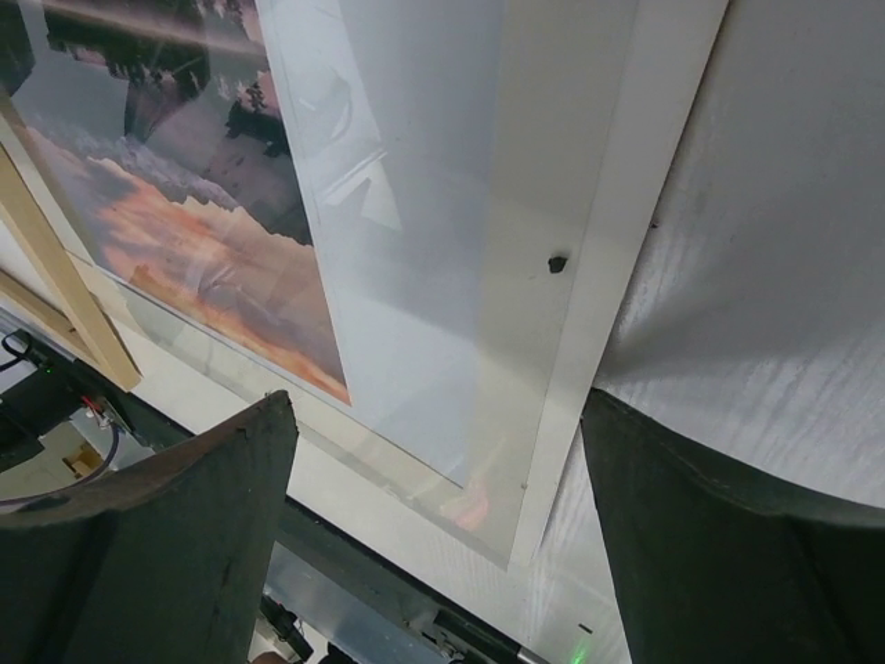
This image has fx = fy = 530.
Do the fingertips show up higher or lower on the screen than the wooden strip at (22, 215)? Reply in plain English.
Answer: In the camera image, the fingertips appear lower than the wooden strip at (22, 215).
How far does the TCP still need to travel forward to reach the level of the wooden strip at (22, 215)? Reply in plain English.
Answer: Measured along the approach axis, the fingertips are short of the wooden strip at (22, 215) by 0.182 m.
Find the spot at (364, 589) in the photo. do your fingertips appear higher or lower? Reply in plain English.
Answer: In the photo, the fingertips appear higher than the spot at (364, 589).
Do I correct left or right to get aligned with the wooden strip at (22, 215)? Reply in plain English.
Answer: The lateral correction needed for the wooden strip at (22, 215) is to the left.
